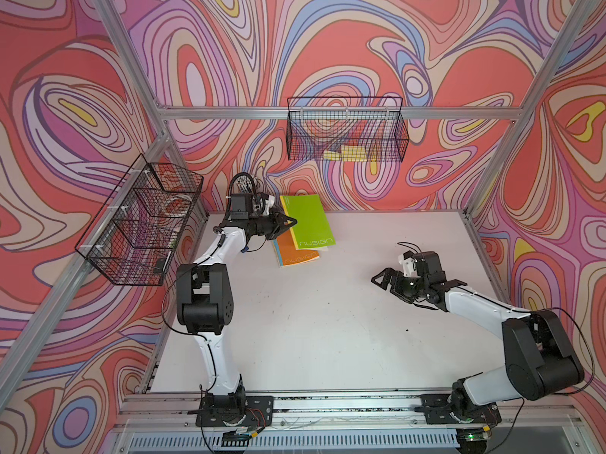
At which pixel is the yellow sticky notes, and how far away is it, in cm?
(357, 154), 83.8 cm
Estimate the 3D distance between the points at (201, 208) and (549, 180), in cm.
126.2
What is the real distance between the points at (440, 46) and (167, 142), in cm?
91.0
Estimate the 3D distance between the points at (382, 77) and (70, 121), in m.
0.817
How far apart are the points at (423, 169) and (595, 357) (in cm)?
76.0
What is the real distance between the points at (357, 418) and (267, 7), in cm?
111.0
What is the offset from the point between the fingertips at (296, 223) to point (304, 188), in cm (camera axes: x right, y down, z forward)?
0.7, -16.0, 24.7
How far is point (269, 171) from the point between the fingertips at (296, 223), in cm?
30.5
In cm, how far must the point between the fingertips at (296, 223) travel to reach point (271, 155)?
31.6
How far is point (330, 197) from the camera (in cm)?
121.2
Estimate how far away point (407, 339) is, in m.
0.878
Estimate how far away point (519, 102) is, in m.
0.899
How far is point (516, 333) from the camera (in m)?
0.453
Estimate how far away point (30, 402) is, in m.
0.525
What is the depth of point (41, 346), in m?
0.513
